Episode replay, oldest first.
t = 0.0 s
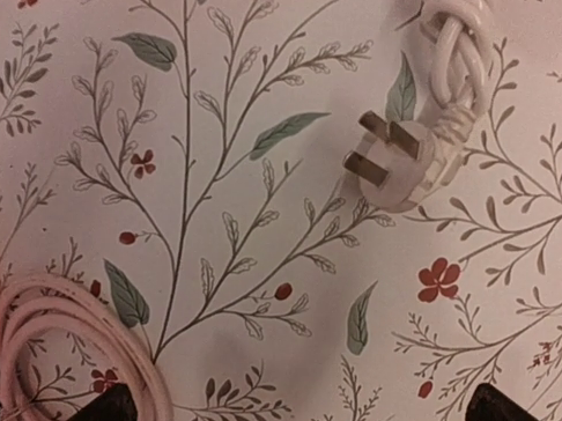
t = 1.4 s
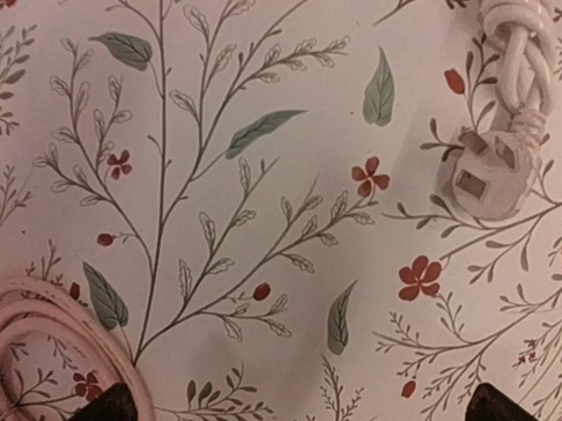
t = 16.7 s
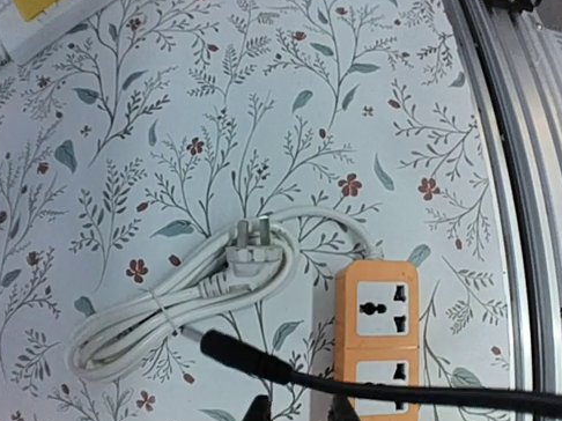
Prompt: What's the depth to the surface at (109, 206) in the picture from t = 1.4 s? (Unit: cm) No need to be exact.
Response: ~16 cm

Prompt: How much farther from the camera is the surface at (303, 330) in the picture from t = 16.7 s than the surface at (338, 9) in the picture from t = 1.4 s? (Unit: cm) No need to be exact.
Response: 11 cm

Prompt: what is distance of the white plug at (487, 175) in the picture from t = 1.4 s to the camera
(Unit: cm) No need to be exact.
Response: ~13 cm

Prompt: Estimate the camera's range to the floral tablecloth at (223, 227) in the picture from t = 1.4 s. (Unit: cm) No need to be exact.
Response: ~16 cm

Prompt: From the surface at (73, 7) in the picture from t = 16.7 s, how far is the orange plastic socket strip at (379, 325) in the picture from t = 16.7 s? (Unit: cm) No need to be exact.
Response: ~39 cm

